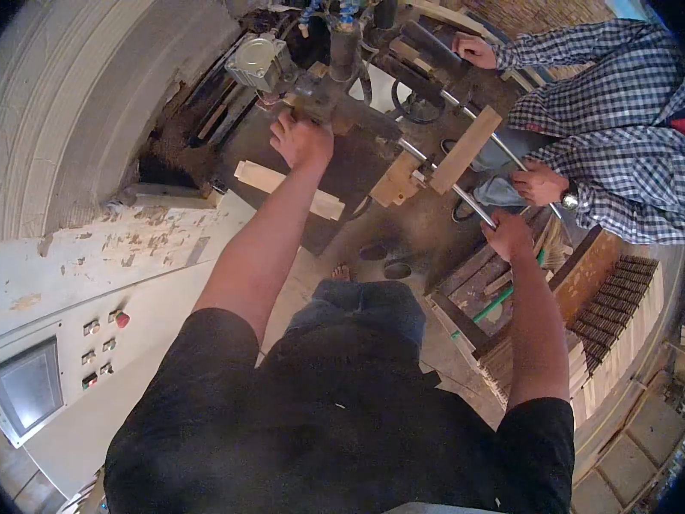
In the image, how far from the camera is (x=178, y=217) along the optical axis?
479 millimetres

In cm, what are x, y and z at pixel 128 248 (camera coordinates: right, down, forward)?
(-38.6, -1.6, 36.0)

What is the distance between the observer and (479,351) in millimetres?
673

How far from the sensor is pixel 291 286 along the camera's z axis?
4.384ft

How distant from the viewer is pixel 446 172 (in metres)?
0.465

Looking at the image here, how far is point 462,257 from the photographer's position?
4.149ft

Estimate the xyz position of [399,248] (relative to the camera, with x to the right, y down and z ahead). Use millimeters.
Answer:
(289, -42, 1305)

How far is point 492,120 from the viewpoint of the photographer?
0.439 metres

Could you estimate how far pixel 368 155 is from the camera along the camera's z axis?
49.8cm

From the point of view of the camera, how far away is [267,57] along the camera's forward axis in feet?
1.015

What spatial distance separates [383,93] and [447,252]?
0.860 meters

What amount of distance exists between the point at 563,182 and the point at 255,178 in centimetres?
74.0

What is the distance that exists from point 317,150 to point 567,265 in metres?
0.796

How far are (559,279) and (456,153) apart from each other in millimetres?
532

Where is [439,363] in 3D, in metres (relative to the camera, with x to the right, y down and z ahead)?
(0.610, 0.663, 1.471)

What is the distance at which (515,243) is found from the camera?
421mm
